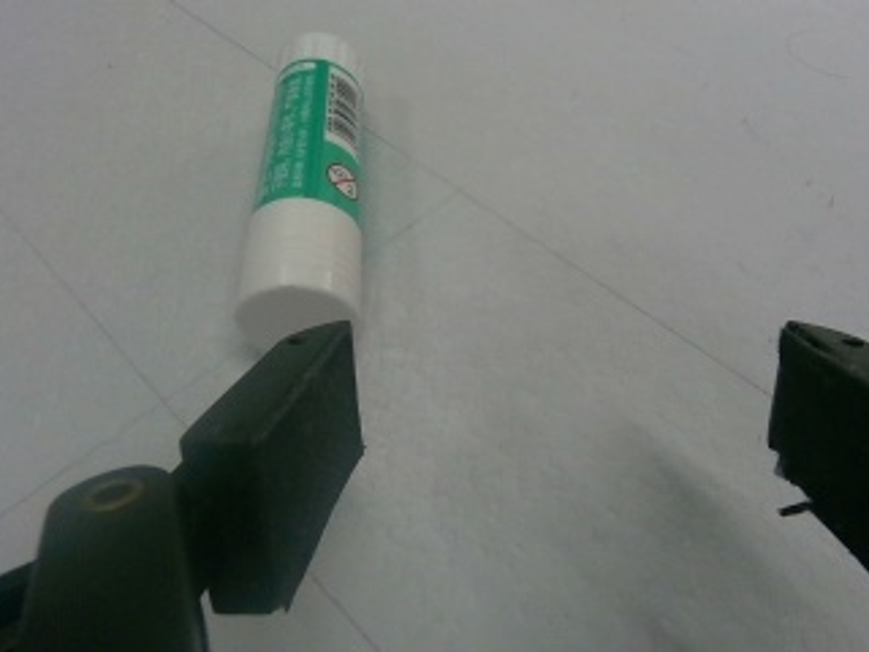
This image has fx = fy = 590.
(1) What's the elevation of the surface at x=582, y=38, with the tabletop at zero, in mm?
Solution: 0 mm
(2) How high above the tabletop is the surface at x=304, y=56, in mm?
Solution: 25 mm
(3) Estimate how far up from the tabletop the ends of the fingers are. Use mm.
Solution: 22 mm
